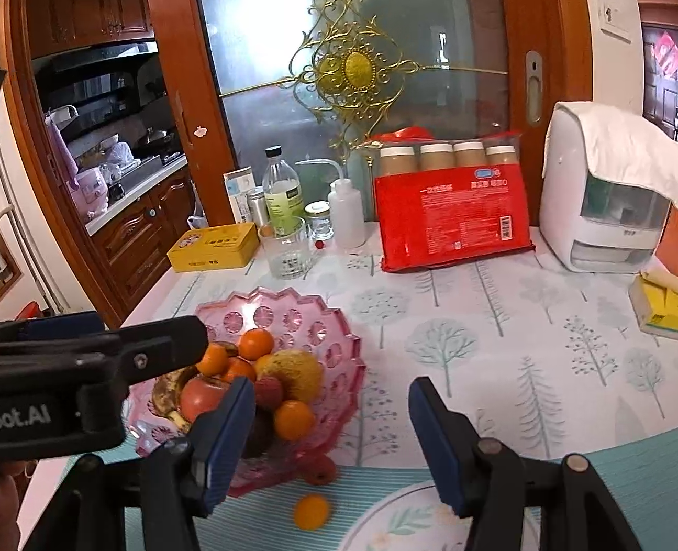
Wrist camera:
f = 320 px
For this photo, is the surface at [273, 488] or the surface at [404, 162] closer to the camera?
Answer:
The surface at [273, 488].
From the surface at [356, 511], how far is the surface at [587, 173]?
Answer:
539 mm.
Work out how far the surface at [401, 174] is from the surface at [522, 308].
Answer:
275 mm.
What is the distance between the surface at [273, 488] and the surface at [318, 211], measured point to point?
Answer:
493 mm.
